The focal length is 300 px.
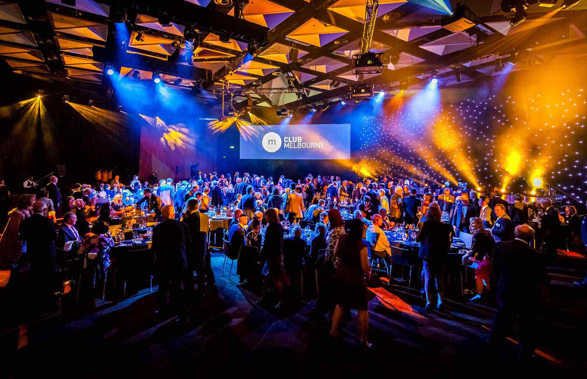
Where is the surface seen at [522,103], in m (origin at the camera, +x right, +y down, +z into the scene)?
(7.36, -2.77, 9.66)

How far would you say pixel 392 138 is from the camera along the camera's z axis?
13.5 m

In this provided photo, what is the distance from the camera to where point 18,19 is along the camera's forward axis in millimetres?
6480

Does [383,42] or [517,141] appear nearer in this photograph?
[383,42]

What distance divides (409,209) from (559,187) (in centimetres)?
539

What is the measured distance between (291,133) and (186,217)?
1117cm

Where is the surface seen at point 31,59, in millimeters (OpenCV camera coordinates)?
(-8094, -4033, 9266)

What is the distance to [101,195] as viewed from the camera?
7.51 metres

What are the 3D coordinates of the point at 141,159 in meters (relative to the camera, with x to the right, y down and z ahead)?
(-7.23, -1.45, 14.27)

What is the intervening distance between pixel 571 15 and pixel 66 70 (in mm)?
13246

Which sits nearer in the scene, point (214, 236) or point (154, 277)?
point (154, 277)

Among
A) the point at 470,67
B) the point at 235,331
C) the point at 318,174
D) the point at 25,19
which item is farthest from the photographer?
the point at 318,174

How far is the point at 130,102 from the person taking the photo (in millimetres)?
13914

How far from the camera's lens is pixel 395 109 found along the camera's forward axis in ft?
44.0

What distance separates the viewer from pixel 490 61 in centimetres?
859

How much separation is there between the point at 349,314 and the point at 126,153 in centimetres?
1360

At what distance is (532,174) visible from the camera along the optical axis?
31.1ft

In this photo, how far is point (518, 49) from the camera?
6.53 meters

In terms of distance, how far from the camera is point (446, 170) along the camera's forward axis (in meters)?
11.7

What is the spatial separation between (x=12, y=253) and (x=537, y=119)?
13.0 metres

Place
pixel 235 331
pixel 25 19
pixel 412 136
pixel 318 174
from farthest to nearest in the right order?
1. pixel 318 174
2. pixel 412 136
3. pixel 25 19
4. pixel 235 331

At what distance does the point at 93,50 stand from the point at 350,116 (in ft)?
35.1

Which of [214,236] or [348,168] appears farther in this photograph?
[348,168]
